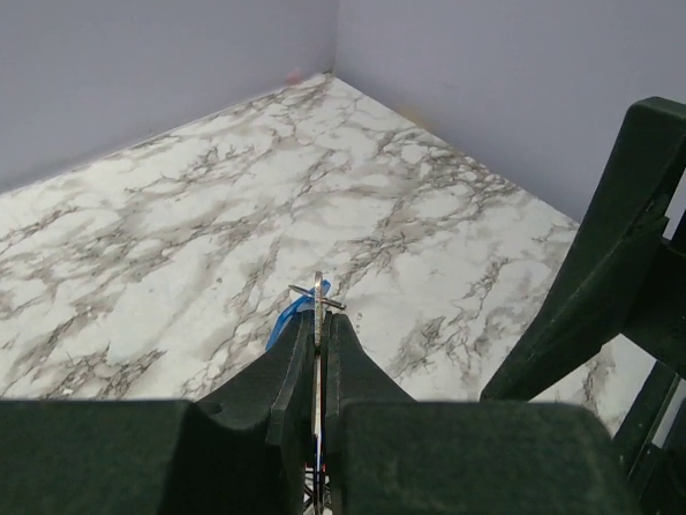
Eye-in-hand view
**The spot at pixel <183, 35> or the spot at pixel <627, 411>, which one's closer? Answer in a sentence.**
The closer one is the spot at pixel <627, 411>.

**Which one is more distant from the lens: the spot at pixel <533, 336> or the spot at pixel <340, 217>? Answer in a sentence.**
The spot at pixel <340, 217> lies farther out.

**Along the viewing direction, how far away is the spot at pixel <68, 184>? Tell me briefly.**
About 60.0 cm from the camera.

